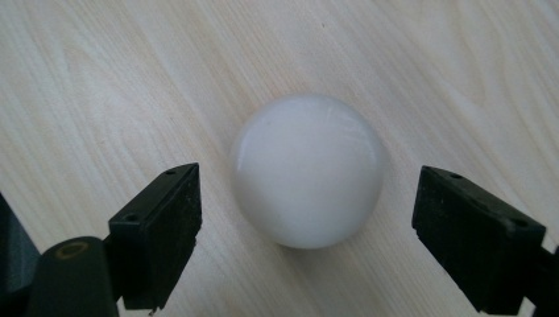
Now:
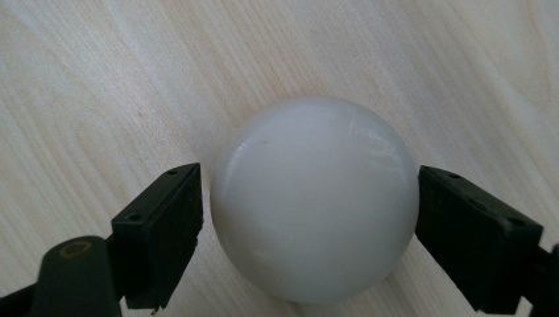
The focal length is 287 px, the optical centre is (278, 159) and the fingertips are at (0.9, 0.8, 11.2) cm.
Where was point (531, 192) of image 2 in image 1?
[482, 171]
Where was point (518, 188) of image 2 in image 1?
[471, 168]
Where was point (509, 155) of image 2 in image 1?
[460, 142]
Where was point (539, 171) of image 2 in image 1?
[486, 154]
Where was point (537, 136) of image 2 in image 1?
[480, 127]
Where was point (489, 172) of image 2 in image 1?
[446, 155]
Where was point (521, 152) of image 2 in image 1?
[469, 140]
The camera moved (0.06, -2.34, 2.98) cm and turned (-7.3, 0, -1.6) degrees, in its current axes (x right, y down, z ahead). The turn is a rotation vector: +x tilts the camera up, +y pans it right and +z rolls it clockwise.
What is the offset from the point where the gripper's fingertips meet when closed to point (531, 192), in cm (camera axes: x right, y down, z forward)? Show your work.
In image 1: (482, 171)
Lens distortion: small
Without the rotation = (482, 171) rotated by (7.3, 0, 1.6) degrees = (482, 140)
Parallax in y = 140 - 192 = -52 px
Pixels from centre = 140 - 159 = -19 px
Depth = (focal length * move down - pixels from centre * move ahead) / parallax = (287 * (-2.34) - (-19) * 2.98) / (-52) = (-671.58 - (-56.62)) / (-52) = -614.96 / (-52) = 11.8 cm
Right of the camera = (x - centre x) * depth / focal length = (531 - 278) * 11.8 / 287 = 10.4 cm
Down from the camera = (y - centre y) * depth / focal length = (192 - 159) * 11.8 / 287 = 1.4 cm
Offset = (right, down, depth) - fingertips = (10.4, 1.4, 11.8) - (0.9, 0.8, 11.2) = (9.5, 0.6, 0.6) cm
Is that point where the fingertips would close? no
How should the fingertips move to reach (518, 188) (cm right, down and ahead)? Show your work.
In image 1: (471, 168)
Lens distortion: small
Without the rotation = (471, 168) rotated by (7.3, 0, 1.6) degrees = (472, 137)
Parallax in y = 137 - 188 = -51 px
Pixels from centre = 137 - 159 = -22 px
Depth = (focal length * move down - pixels from centre * move ahead) / parallax = (287 * (-2.34) - (-22) * 2.98) / (-51) = (-671.58 - (-65.56)) / (-51) = -606.02 / (-51) = 11.9 cm
Right of the camera = (x - centre x) * depth / focal length = (518 - 278) * 11.9 / 287 = 10.0 cm
Down from the camera = (y - centre y) * depth / focal length = (188 - 159) * 11.9 / 287 = 1.2 cm
Offset = (right, down, depth) - fingertips = (10.0, 1.2, 11.9) - (0.9, 0.8, 11.2) = (9.1, 0.4, 0.7) cm
Is that point where the fingertips would close? no
